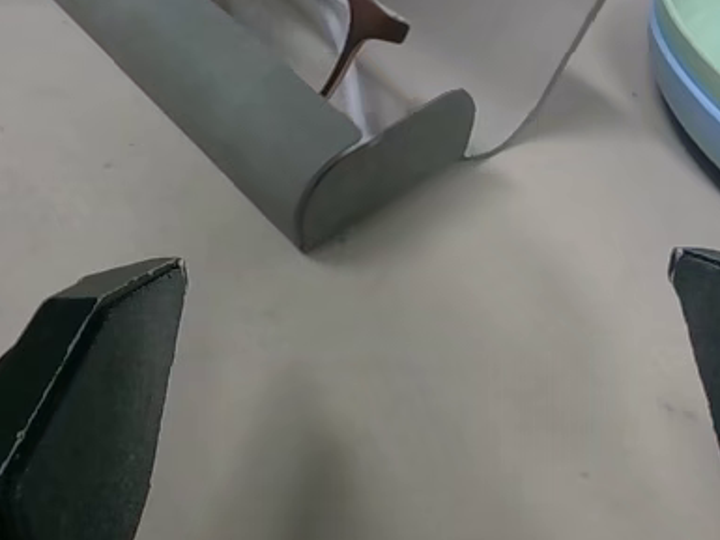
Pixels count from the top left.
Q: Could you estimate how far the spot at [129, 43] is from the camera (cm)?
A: 18.8 cm
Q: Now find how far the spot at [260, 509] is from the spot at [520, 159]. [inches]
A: 4.7 in
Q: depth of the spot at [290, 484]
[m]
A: 0.133 m
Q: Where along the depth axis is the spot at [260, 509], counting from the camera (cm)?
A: 13.0 cm
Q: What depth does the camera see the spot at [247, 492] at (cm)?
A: 13.1 cm
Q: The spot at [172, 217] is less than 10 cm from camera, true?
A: no
